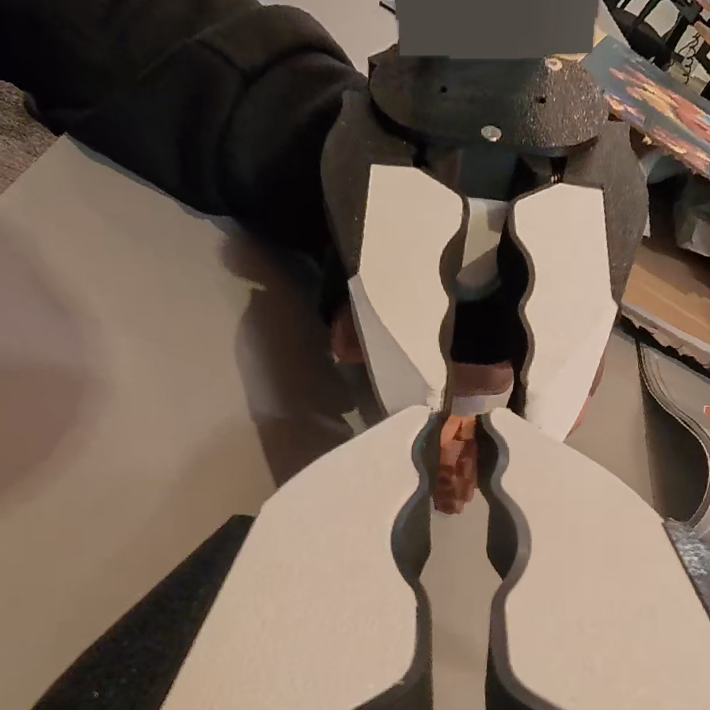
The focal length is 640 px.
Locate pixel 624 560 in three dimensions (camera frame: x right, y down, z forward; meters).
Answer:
(0.037, 0.028, 0.079)

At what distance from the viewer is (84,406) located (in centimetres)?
22.1

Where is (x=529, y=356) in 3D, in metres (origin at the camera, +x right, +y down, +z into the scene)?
(0.044, 0.001, 0.153)

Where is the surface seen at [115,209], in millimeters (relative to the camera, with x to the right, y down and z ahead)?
(-95, -56, 303)

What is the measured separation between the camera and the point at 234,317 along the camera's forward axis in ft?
0.909

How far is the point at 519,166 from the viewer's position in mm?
196

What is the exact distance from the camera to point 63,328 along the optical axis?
0.800 ft

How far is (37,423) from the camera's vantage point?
21.1cm

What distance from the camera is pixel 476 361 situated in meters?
0.226

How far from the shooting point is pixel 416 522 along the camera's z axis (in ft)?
0.312

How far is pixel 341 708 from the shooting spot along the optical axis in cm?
6.3

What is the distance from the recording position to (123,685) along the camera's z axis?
70 mm
